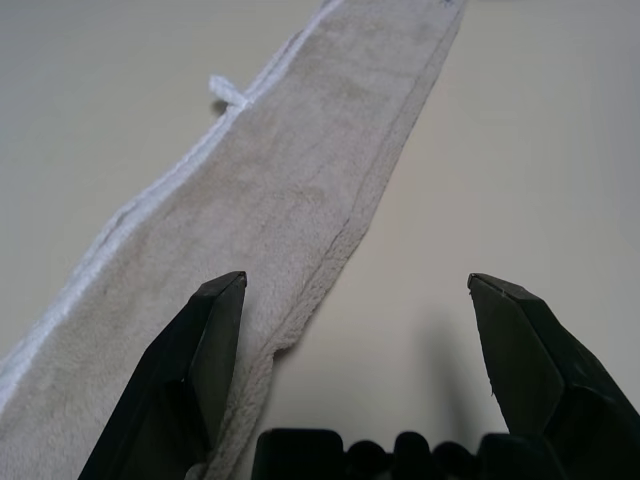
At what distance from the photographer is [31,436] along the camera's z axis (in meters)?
0.14

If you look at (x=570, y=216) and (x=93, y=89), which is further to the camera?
(x=93, y=89)

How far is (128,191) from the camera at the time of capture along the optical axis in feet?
0.76

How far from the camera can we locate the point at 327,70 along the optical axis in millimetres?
253

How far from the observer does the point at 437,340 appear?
0.16 meters

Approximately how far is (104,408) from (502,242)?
0.18 metres

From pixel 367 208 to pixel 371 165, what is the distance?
0.090 feet

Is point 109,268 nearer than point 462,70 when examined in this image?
Yes

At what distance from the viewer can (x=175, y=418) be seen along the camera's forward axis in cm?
7.9

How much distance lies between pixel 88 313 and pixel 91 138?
0.512ft

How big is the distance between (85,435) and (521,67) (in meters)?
0.31

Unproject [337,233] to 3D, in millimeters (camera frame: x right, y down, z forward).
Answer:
(8, -4, 187)

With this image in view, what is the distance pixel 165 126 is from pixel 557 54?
26.9 cm

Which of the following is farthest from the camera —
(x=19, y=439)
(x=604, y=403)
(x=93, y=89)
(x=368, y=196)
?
(x=93, y=89)

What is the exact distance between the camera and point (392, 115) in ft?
0.76

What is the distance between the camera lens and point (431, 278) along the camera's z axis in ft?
0.59

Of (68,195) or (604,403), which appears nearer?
(604,403)

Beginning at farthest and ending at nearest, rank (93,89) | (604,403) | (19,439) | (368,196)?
(93,89) → (368,196) → (19,439) → (604,403)

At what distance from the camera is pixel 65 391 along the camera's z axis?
14.8cm

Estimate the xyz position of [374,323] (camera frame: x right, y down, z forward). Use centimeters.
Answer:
(2.4, 3.5, 17.2)

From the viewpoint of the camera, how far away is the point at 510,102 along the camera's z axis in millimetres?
244

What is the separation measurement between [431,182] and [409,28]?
0.461ft

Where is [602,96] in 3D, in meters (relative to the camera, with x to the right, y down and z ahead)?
(0.169, -0.088, 0.235)
